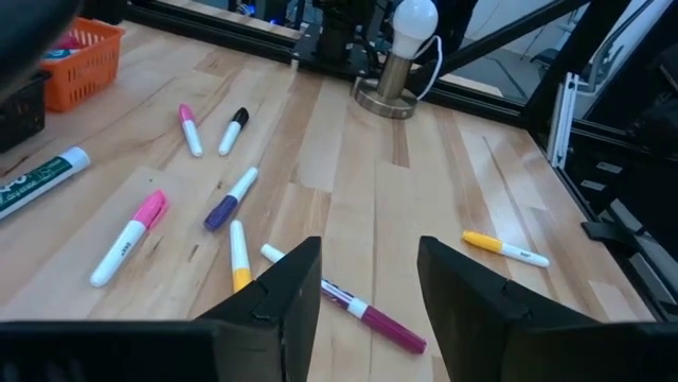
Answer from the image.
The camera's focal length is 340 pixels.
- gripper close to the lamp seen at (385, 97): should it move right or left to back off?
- Left.
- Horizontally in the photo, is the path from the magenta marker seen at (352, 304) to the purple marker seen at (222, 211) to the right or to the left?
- Left.
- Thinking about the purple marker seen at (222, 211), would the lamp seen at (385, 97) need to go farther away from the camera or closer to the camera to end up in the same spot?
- Closer.
